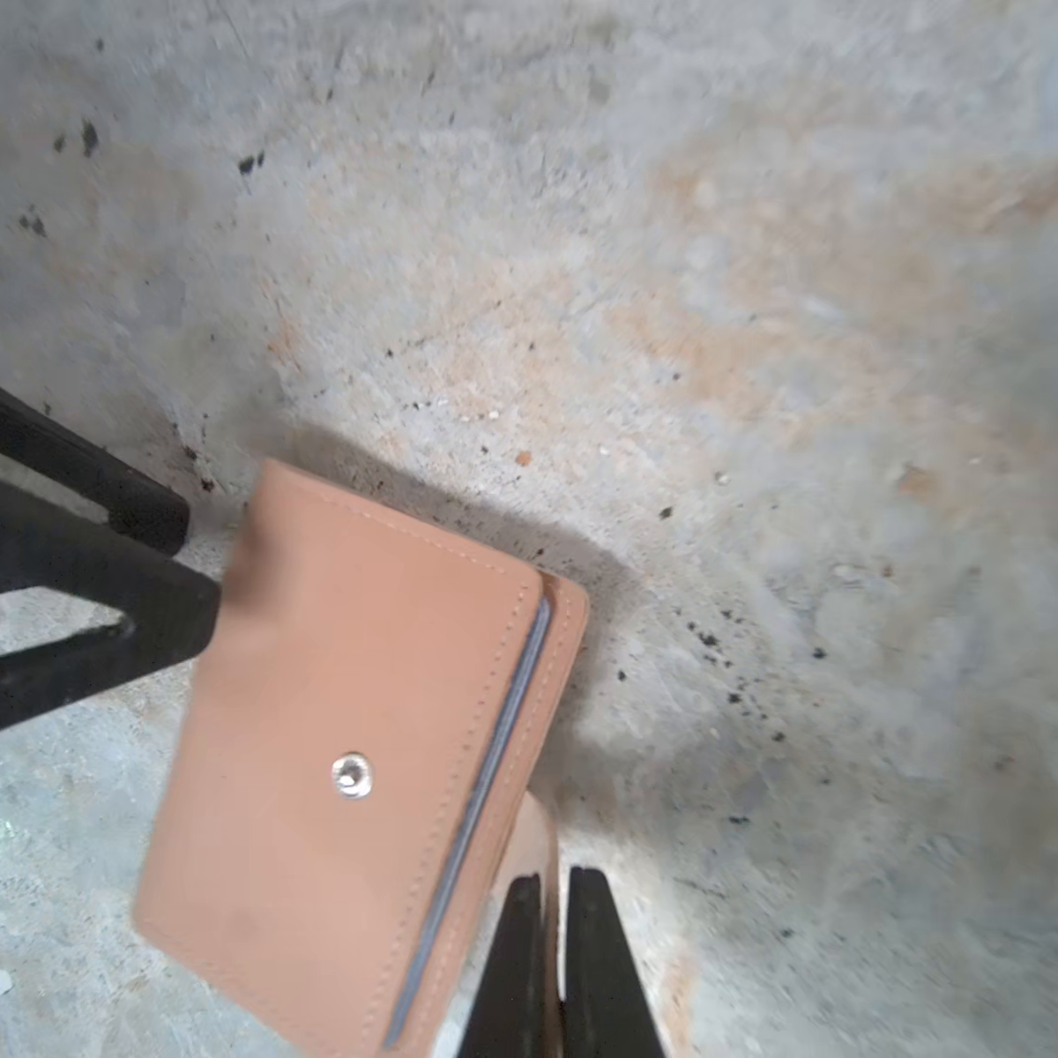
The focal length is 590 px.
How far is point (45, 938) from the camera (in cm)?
16.1
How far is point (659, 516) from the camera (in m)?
0.140
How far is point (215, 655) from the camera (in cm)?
13.1
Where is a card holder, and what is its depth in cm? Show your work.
Pixel: (339, 733)
Edges: (183, 723), (540, 841)
Apparent size = √((540 − 183)² + (841 − 723)²) = 376 px
Physical size ≈ 8.3 cm
Distance = focal length × physical size ÷ apparent size = 590 × 8.3 ÷ 376 = 13.0 cm
